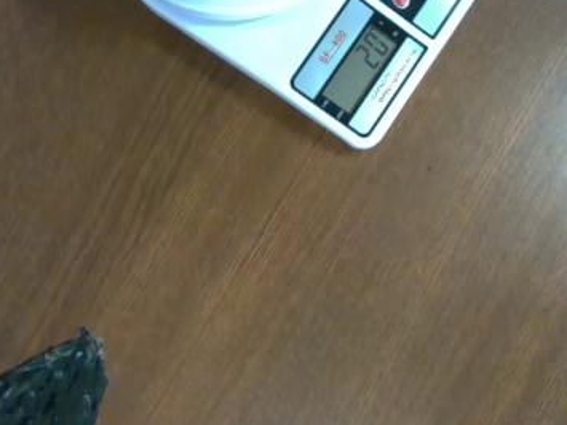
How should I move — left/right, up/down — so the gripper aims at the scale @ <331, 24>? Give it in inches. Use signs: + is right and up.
(-0.5, 1.0)
